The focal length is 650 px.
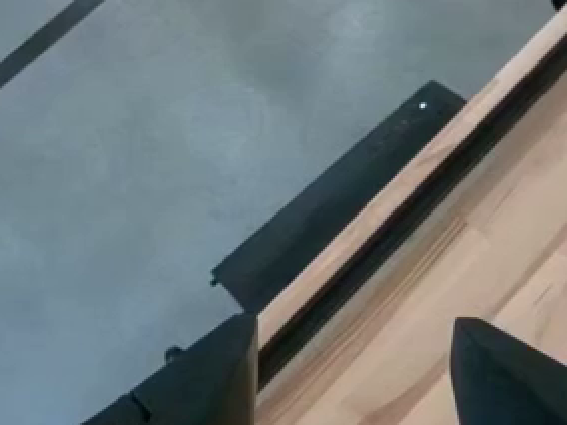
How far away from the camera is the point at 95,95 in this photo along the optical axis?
5.641ft

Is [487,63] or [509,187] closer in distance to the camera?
[509,187]

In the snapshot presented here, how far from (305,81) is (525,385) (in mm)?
1608

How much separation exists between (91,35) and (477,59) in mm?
1028

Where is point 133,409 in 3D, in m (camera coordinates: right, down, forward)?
(-0.017, 0.022, 0.072)

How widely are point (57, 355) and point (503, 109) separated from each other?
1.198 meters

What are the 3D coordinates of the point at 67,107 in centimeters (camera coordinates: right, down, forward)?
(-56.1, -27.2, 171.8)

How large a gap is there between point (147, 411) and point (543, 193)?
20.94 inches

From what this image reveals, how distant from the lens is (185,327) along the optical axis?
1.438 m

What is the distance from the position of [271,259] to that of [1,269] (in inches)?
36.12

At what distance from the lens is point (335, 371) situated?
20.23 inches

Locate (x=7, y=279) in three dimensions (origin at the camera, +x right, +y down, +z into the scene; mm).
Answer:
(-652, 160, 1548)

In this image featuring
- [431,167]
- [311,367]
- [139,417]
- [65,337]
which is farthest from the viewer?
[65,337]

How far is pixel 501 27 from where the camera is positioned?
1628mm

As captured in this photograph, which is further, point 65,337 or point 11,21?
point 11,21

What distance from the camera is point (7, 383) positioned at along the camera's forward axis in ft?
4.744

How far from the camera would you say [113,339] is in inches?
57.12

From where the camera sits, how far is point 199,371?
8.2cm

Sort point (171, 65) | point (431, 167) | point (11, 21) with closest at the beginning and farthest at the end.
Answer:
point (431, 167) → point (171, 65) → point (11, 21)

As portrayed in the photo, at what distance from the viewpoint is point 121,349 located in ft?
4.722

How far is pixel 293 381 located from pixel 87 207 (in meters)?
1.190

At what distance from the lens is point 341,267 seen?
0.532 m

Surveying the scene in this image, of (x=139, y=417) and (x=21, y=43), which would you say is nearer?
(x=139, y=417)
